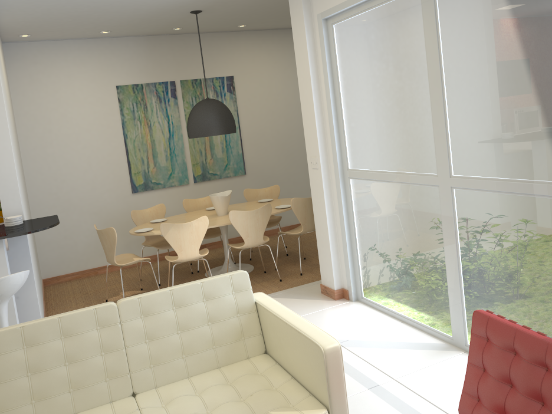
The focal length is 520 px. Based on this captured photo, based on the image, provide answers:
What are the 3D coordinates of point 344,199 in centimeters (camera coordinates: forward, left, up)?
(491, -64, 7)

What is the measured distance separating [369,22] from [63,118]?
176 inches

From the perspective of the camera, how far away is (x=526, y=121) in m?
3.01

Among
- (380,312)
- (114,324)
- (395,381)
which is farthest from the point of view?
(380,312)

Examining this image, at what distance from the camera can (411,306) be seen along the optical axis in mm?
4345

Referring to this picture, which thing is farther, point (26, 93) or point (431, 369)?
point (26, 93)

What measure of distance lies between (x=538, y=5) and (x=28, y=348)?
325cm

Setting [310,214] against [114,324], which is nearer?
[114,324]

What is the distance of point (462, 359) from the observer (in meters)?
3.74

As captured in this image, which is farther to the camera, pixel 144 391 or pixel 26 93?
pixel 26 93

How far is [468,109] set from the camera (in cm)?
338

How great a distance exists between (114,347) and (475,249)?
2377 mm

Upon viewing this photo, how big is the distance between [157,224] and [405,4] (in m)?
3.90

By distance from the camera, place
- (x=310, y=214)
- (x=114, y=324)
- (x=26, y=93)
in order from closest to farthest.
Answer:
(x=114, y=324)
(x=310, y=214)
(x=26, y=93)

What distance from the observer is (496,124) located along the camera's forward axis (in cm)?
321

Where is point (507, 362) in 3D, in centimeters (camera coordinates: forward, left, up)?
(229, -98, -66)

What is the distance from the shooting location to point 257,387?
9.17ft

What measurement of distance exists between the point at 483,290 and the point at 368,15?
2259 mm

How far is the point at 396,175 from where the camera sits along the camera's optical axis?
4169mm

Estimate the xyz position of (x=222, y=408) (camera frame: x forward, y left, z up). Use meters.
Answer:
(2.63, 0.27, -0.99)

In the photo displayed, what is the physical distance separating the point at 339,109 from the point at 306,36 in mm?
745

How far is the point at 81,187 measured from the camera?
7.00m

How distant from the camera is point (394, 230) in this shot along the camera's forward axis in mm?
4361
